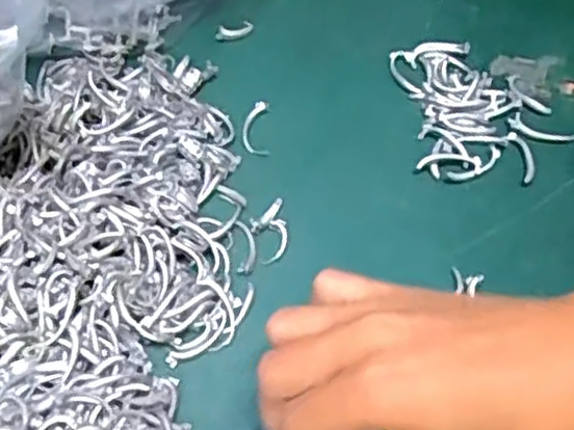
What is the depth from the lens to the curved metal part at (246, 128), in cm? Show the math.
Edge pixels: (258, 101), (258, 155)
True size across the line of sight: about 2.7 cm
Size in the image = 155 - 101 = 54 px
Focal length: about 760 px
Distance = focal length * true size / size in the image = 760 * 2.7 / 54 = 38.0 cm
